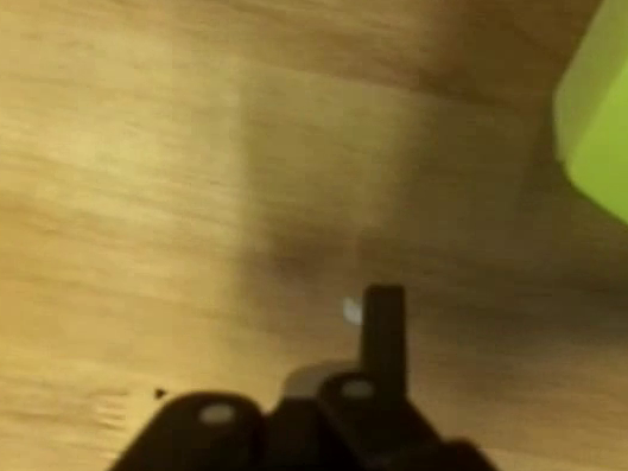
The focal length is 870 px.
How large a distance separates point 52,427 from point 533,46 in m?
0.137

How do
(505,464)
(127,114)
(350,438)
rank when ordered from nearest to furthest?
(350,438) → (127,114) → (505,464)

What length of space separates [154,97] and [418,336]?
0.072 m

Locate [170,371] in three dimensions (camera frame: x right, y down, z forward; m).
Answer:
(-0.032, 0.031, 0.197)

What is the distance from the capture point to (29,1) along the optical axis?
0.168 metres

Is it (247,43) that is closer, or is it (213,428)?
(213,428)

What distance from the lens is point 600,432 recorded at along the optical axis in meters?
0.189

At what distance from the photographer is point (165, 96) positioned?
17.3cm

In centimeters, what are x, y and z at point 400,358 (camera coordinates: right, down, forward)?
(1.4, 1.9, 13.5)

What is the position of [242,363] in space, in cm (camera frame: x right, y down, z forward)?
(-1.5, 2.8, 19.4)

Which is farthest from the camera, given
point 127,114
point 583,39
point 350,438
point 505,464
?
point 505,464

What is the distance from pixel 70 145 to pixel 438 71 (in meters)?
0.074

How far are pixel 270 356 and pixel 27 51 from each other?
0.078 meters

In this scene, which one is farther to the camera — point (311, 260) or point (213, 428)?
point (311, 260)

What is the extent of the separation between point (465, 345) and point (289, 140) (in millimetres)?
58

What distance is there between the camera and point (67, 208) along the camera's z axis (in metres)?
0.184

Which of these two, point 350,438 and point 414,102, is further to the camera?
point 414,102

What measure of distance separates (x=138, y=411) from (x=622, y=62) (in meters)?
0.134

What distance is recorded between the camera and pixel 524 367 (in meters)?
0.185

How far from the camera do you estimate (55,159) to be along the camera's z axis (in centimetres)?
18.0

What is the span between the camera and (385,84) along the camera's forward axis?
165 millimetres

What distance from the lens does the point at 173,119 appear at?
6.85 inches

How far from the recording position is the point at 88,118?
176mm
